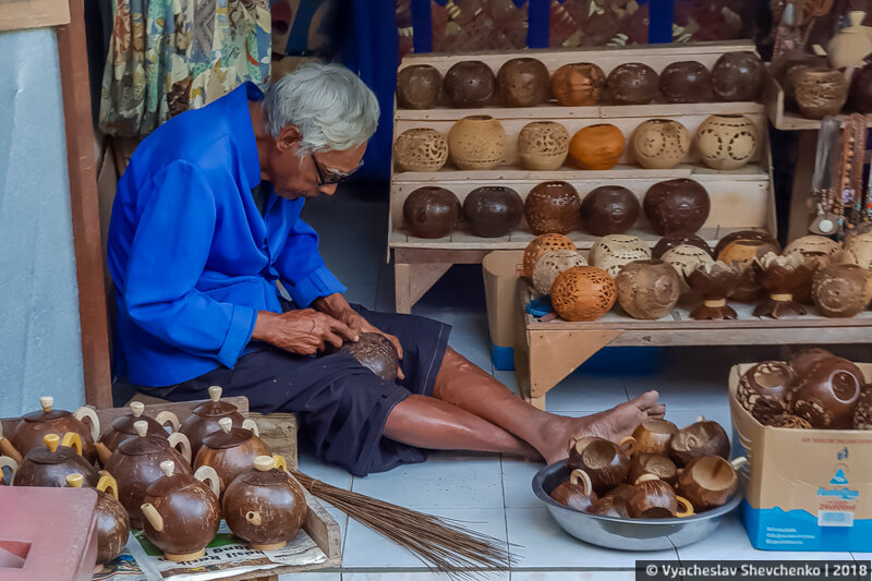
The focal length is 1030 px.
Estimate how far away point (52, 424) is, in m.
2.529
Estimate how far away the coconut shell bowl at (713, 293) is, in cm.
374.2
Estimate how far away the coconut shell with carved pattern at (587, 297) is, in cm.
368.2
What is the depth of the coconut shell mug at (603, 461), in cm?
297.7
